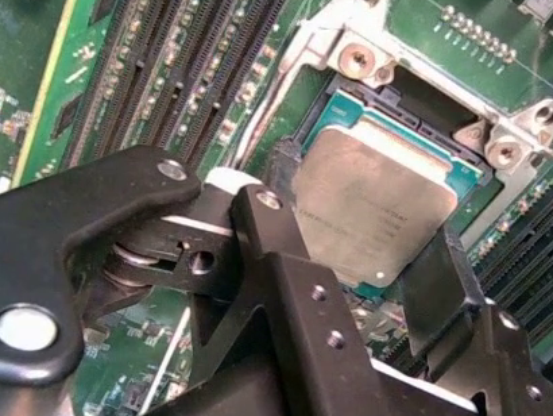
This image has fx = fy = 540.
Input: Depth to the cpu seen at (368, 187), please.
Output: The cpu seen at (368, 187) sits 14.1 centimeters from the camera.
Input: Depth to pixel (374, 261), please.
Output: Pixel (374, 261) sits 15.4 centimeters from the camera.
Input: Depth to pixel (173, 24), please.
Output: Pixel (173, 24) sits 13.2 centimeters from the camera.
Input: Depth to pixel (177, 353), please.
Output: Pixel (177, 353) sits 19.2 centimeters from the camera.
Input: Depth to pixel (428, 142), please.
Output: Pixel (428, 142) sits 13.9 centimeters from the camera.
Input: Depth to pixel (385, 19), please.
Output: Pixel (385, 19) sits 12.8 centimeters from the camera.
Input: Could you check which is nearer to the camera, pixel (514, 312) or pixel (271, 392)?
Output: Of the two, pixel (514, 312) and pixel (271, 392), the one nearest the camera is pixel (271, 392).
